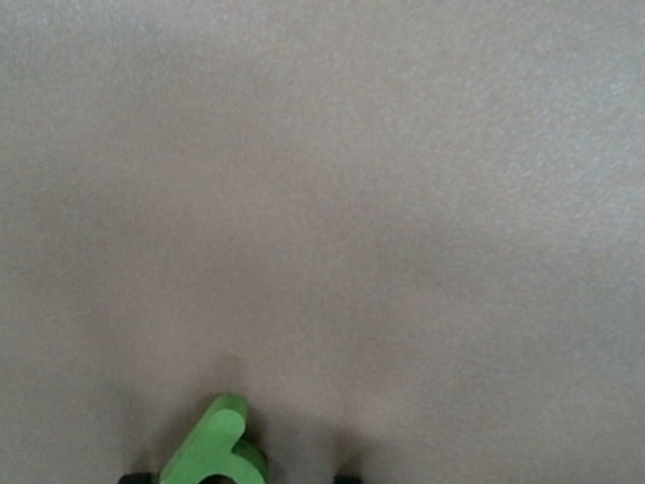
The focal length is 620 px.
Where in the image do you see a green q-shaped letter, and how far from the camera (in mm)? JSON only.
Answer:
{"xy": [216, 467], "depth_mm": 139}

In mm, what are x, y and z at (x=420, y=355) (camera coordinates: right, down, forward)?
(23, 26, 144)

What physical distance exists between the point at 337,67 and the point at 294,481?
3.82 inches

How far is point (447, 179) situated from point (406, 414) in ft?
0.18

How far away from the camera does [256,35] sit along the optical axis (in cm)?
13.0

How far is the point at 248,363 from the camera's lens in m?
0.14

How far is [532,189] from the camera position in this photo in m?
0.14

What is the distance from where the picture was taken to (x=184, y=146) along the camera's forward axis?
0.437 feet

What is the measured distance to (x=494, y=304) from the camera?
0.14 meters

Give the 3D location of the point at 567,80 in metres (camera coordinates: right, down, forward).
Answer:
(0.050, -0.033, 0.134)

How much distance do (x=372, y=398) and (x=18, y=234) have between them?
3.54 inches

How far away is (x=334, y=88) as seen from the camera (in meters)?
0.13

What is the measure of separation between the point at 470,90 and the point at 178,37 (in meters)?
0.06

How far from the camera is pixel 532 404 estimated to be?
5.80 inches

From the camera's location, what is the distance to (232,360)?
14.2cm
